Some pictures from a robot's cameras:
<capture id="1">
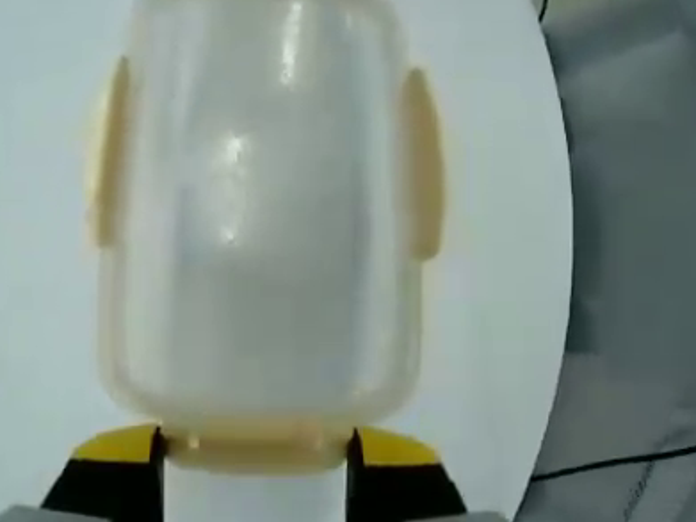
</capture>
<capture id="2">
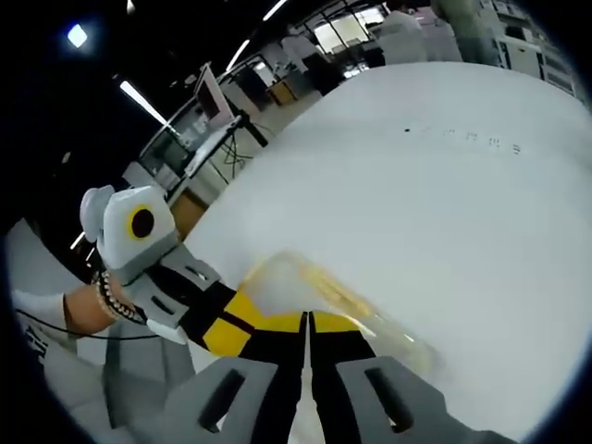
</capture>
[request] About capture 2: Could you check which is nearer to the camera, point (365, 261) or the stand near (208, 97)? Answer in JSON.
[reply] {"result": "point (365, 261)"}
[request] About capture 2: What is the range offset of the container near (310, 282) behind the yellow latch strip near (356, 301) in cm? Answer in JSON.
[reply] {"result_cm": 4.6}
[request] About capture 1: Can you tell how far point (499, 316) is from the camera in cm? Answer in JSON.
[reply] {"result_cm": 24.1}
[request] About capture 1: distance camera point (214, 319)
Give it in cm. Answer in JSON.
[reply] {"result_cm": 15.2}
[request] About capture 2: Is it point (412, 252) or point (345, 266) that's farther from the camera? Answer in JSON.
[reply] {"result": "point (345, 266)"}
